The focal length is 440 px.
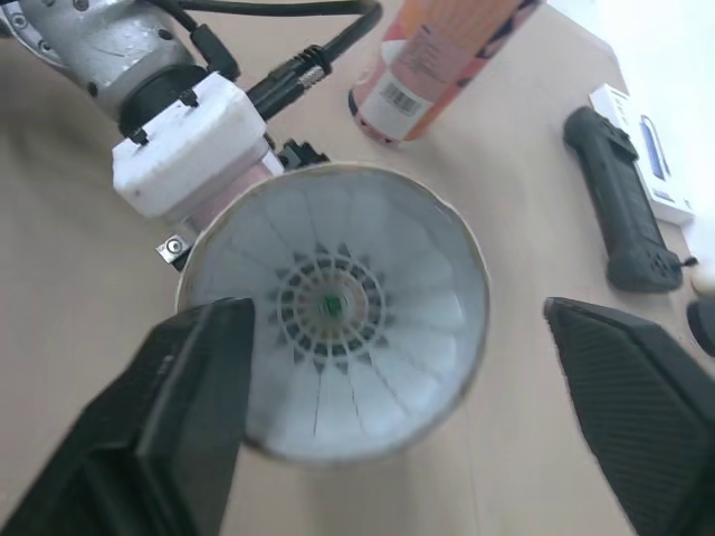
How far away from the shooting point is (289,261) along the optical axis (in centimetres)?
11.3

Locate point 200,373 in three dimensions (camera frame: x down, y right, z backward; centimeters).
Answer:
(1.6, -2.4, -6.6)

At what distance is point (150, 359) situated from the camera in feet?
0.22

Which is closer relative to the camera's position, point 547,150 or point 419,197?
point 419,197

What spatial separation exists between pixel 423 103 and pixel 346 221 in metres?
0.23

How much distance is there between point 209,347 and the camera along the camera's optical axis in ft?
0.23

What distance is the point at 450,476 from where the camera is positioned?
246mm

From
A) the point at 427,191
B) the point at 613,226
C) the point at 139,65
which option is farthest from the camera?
the point at 613,226

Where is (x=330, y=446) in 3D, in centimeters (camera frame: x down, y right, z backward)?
(4.1, -0.7, -10.1)

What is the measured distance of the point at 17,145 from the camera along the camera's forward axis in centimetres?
20.8

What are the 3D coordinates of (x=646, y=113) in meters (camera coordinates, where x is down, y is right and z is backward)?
(-0.215, 0.397, -0.595)

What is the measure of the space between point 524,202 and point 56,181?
13.90 inches

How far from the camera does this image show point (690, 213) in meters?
0.54

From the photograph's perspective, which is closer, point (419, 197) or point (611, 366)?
point (611, 366)

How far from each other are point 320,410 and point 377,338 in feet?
0.08

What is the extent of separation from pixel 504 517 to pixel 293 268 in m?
0.22

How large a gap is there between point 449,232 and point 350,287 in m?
0.03

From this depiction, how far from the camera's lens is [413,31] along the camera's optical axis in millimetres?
274

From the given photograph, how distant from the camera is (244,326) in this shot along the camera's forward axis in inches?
3.61

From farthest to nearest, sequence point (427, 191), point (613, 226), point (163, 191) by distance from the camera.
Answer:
point (613, 226)
point (163, 191)
point (427, 191)

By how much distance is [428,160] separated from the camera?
1.155 ft

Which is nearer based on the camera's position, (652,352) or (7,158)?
(652,352)

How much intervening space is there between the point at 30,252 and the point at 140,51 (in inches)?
3.98
